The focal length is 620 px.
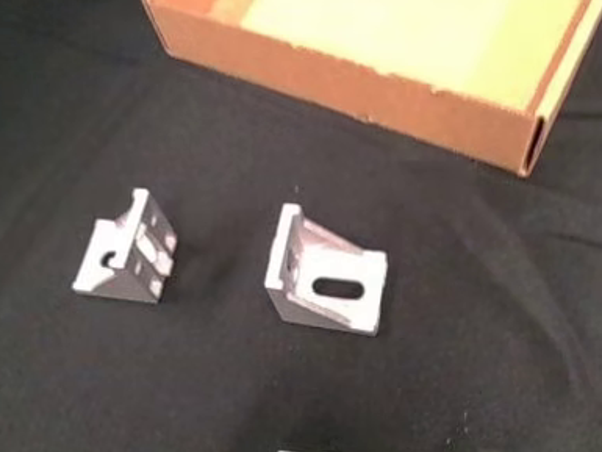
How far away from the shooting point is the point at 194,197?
11.53 inches

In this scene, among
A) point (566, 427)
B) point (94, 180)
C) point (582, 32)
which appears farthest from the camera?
point (94, 180)

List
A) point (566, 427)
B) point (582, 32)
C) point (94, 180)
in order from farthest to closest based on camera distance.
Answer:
point (94, 180)
point (582, 32)
point (566, 427)

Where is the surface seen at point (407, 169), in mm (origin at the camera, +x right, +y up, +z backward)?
(49, 26, -286)

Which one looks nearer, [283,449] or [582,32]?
[283,449]

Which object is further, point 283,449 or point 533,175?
point 533,175

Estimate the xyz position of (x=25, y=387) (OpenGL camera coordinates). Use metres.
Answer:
(-0.118, -0.069, -0.258)

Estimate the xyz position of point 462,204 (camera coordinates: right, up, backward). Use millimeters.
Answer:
(72, 9, -275)

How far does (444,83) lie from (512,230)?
85mm

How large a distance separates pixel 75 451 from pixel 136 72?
7.72 inches

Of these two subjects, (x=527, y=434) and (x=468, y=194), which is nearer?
(x=527, y=434)

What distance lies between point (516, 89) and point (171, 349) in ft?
0.66

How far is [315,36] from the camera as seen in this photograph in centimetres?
33.1

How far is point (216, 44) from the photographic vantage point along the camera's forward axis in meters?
0.31

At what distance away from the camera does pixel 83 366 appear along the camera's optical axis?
25.9 centimetres

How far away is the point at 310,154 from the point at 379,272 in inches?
2.87

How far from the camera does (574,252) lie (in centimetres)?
25.8

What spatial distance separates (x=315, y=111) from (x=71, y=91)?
0.13m

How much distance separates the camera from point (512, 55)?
31.0 centimetres

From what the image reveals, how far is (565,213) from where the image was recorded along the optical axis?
26.7 cm

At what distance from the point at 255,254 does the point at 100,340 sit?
7.7 centimetres

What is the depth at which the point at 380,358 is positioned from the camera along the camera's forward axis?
24.6cm

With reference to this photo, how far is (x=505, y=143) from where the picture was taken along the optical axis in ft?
0.87
